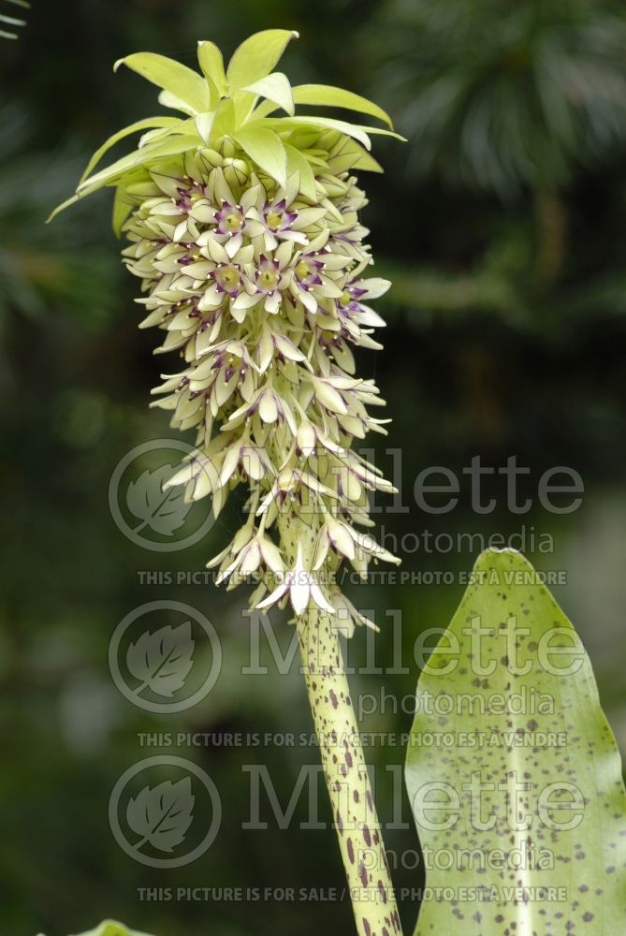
(1) How wide is the white flower at x=298, y=590, so I know how far to open the claw, in centimetres?
Solution: approx. 2.2 cm
(2) What's the camera depth reading for the white flower at x=298, y=590, in centimetres?
Solution: approx. 47.8 cm
(3) In this picture, how far from the camera is the green leaf at x=138, y=161, in centimetres?
Solution: approx. 45.6 cm
